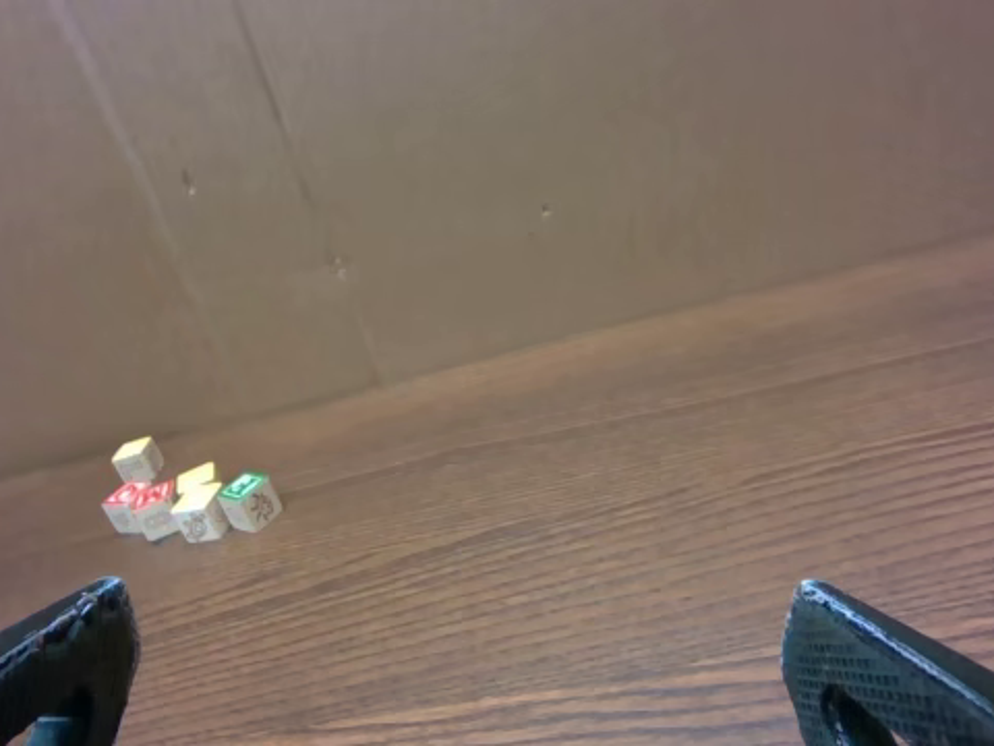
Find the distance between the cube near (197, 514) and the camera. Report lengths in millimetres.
About 487 mm
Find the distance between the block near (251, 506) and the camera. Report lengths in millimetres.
About 482 mm
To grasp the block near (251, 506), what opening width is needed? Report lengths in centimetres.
About 3.7 cm
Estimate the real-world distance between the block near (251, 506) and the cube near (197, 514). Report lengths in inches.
About 1.6 in
